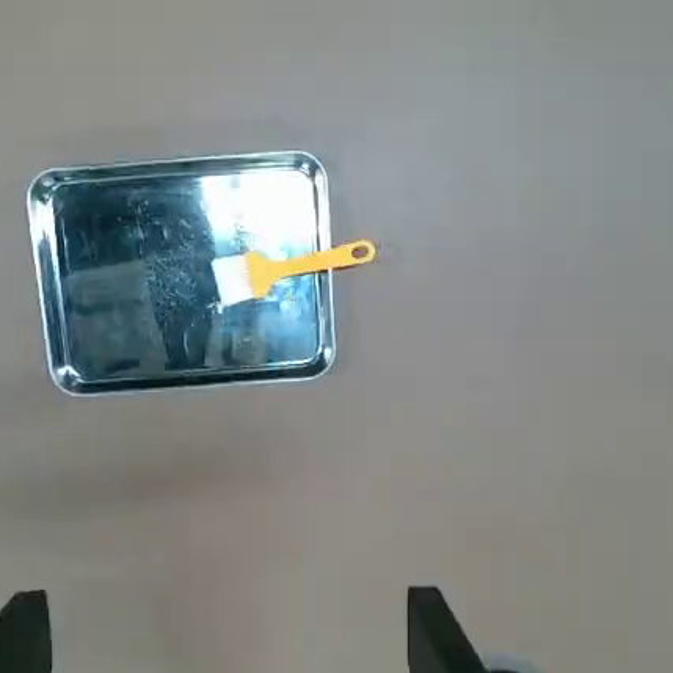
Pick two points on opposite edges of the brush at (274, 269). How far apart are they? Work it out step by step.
True span ≈ 14.5 cm
Edges: (217, 283), (373, 246)
Apparent span = √((373 - 217)² + (283 - 246)²) = 160 px
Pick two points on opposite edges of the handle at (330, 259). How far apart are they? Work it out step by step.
True span ≈ 9.0 cm
Edges: (279, 272), (376, 248)
Apparent span = √((376 - 279)² + (272 - 248)²) = 100 px
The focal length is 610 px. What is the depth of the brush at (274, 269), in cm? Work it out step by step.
Depth = focal length · true span / apparent span = 610 · 14.5 / 160 = 55.3 cm
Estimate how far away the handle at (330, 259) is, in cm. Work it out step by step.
Depth = focal length · true span / apparent span = 610 · 9.0 / 100 = 54.9 cm
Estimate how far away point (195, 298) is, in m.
0.568
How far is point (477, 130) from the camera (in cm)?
54.7
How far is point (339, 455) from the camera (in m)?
0.598
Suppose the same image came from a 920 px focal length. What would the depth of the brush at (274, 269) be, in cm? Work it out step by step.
Depth = focal length · true span / apparent span = 920 · 14.5 / 160 = 83.4 cm
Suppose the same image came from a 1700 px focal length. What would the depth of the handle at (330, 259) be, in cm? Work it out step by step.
Depth = focal length · true span / apparent span = 1700 · 9.0 / 100 = 153.0 cm
